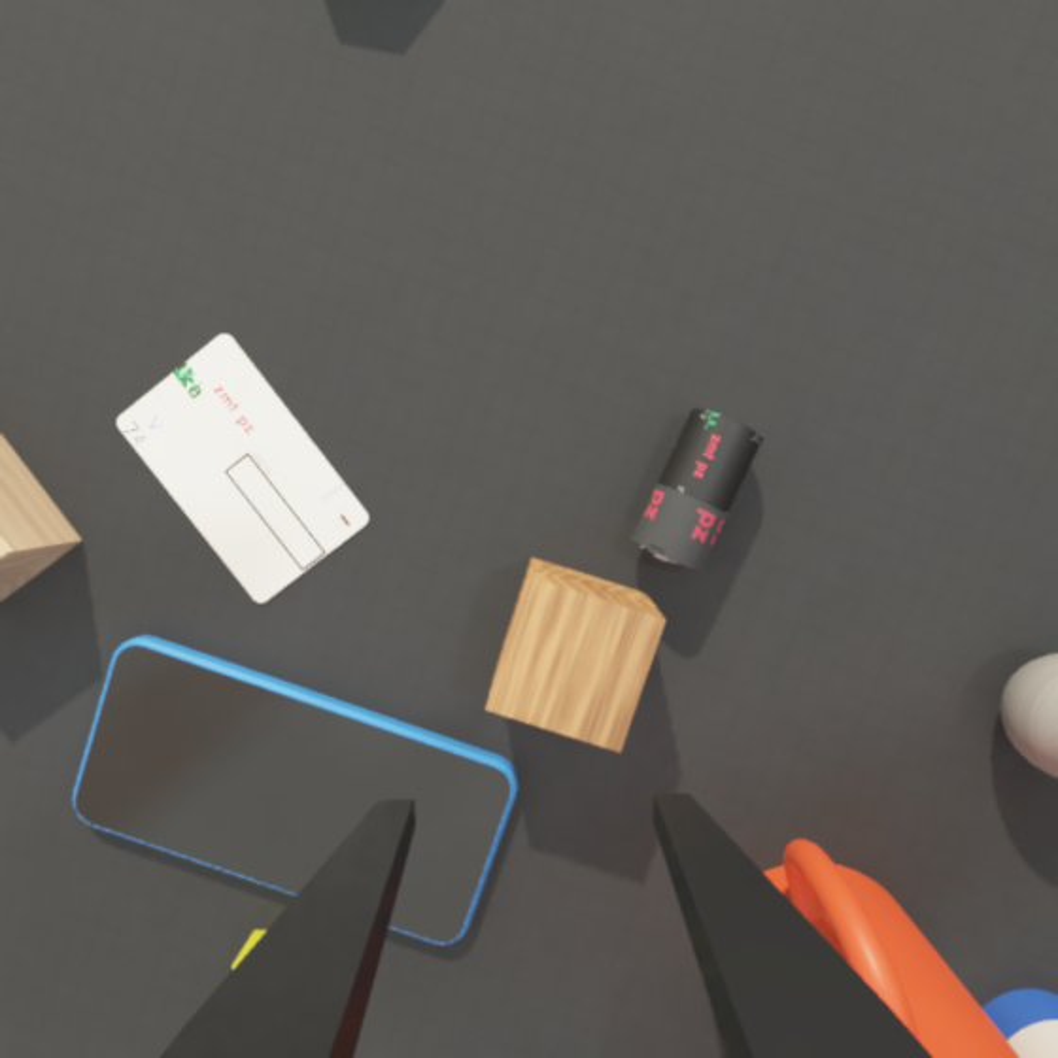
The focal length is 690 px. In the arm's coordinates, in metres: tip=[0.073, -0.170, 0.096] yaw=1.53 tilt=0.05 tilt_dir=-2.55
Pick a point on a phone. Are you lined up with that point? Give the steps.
Phone: pixel (286, 781)
Going straight down, the gripper lands at: (539, 685)
Gap right in the image ~ -0.096 m
Gap up in the image ~ -0.047 m
Image right, in the arm's axes = (cos(yaw), sin(yaw)) = (cos(1.53), sin(1.53)) = (0.041, 0.999)
Image up, in the arm's axes = (-sin(yaw), cos(yaw)) = (-0.999, 0.041)
Move = gap right * image right + gap up * image up = -0.096 * (0.041, 0.999) + (-0.047) * (-0.999, 0.041) = (0.043, -0.098) m
Target = tip + move = (0.073, -0.170) + (0.043, -0.098) = (0.116, -0.268) m
Distance to move = sqrt(0.043**2 + (-0.098)**2) = 0.107 m
Lined up (within 0.02 m)? 0.107 >= 0.02, so no
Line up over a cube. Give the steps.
Cube: pixel (575, 654)
Going straight down, the gripper lands at: (539, 685)
Gap right in the image ~ 0.011 m
Gap up in the image ~ 0.009 m
Image right, in the arm's axes = (cos(yaw), sin(yaw)) = (cos(1.53), sin(1.53)) = (0.041, 0.999)
Image up, in the arm's axes = (-sin(yaw), cos(yaw)) = (-0.999, 0.041)
Move = gap right * image right + gap up * image up = 0.011 * (0.041, 0.999) + 0.009 * (-0.999, 0.041) = (-0.009, 0.011) m
Target = tip + move = (0.073, -0.170) + (-0.009, 0.011) = (0.064, -0.159) m
Distance to move = sqrt((-0.009)**2 + 0.011**2) = 0.014 m
Lined up before the move (within 0.02 m)? 0.014 < 0.02, so yes
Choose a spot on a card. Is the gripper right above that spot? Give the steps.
Card: pixel (242, 469)
Going straight down, the gripper lands at: (539, 685)
Gap right in the image ~ -0.109 m
Gap up in the image ~ 0.069 m
Image right, in the arm's axes = (cos(yaw), sin(yaw)) = (cos(1.53), sin(1.53)) = (0.041, 0.999)
Image up, in the arm's axes = (-sin(yaw), cos(yaw)) = (-0.999, 0.041)
Move = gap right * image right + gap up * image up = -0.109 * (0.041, 0.999) + 0.069 * (-0.999, 0.041) = (-0.073, -0.106) m
Target = tip + move = (0.073, -0.170) + (-0.073, -0.106) = (0.000, -0.276) m
Distance to move = sqrt((-0.073)**2 + (-0.106)**2) = 0.129 m
Lined up (within 0.02 m)? 0.129 >= 0.02, so no
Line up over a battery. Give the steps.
Battery: pixel (698, 488)
Going straight down, the gripper lands at: (539, 685)
Gap right in the image ~ 0.053 m
Gap up in the image ~ 0.059 m
Image right, in the arm's axes = (cos(yaw), sin(yaw)) = (cos(1.53), sin(1.53)) = (0.041, 0.999)
Image up, in the arm's axes = (-sin(yaw), cos(yaw)) = (-0.999, 0.041)
Move = gap right * image right + gap up * image up = 0.053 * (0.041, 0.999) + 0.059 * (-0.999, 0.041) = (-0.057, 0.055) m
Target = tip + move = (0.073, -0.170) + (-0.057, 0.055) = (0.016, -0.115) m
Distance to move = sqrt((-0.057)**2 + 0.055**2) = 0.079 m
Lined up before the move (within 0.02 m)? 0.079 >= 0.02, so no
